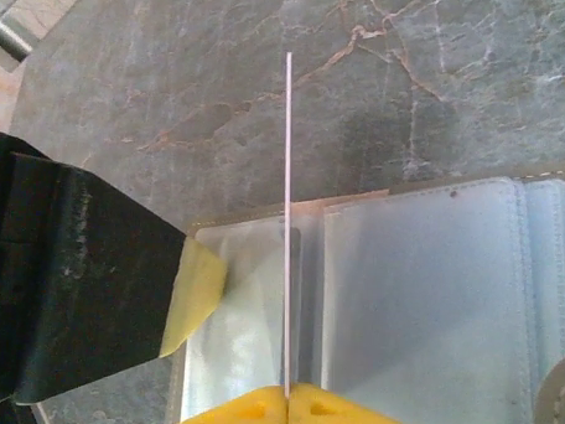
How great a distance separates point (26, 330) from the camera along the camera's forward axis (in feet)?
0.386

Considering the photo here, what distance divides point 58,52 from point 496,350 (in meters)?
0.426

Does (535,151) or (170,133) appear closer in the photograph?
(535,151)

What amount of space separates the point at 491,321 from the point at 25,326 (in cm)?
10.9

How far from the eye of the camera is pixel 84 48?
1.194 feet

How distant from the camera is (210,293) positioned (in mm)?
159

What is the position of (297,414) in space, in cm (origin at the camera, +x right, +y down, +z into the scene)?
(0.2, 3.2, 7.6)

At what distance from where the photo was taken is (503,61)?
4.80 inches

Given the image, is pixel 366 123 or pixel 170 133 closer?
pixel 366 123

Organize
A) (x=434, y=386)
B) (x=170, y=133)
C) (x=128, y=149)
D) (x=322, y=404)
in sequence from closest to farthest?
(x=322, y=404)
(x=434, y=386)
(x=170, y=133)
(x=128, y=149)

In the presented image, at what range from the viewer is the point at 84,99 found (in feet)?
1.133

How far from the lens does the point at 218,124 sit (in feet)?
0.699

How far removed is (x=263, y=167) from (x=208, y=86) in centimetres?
6.3

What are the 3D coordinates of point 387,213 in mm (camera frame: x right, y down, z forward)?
(27, 1, 126)

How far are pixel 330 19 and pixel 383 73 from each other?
0.037 metres

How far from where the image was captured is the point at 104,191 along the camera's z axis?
0.119m

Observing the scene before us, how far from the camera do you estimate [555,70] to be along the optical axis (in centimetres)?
11.2

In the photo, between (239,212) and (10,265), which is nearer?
(10,265)

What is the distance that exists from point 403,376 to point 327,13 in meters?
0.126

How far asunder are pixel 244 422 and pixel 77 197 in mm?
69

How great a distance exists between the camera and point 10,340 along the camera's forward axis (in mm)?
117

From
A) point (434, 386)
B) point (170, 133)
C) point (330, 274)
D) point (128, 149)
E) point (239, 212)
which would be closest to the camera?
point (434, 386)

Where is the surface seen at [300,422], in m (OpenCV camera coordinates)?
(0.003, 0.033, 0.074)
